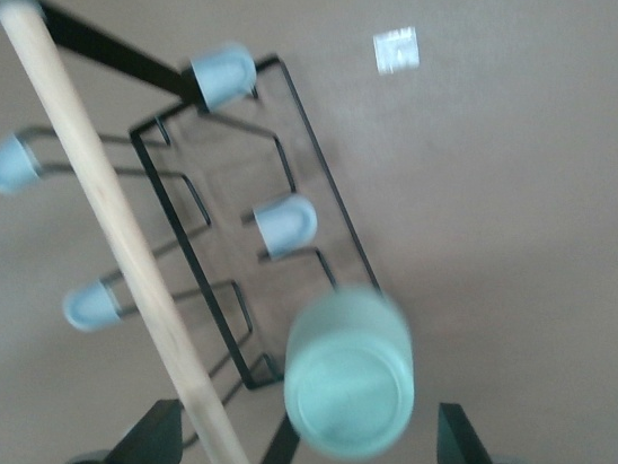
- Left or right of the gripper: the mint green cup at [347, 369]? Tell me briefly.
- Pretty sure it's right.
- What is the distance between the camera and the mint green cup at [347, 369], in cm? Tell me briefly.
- I'd estimate 19.4 cm.
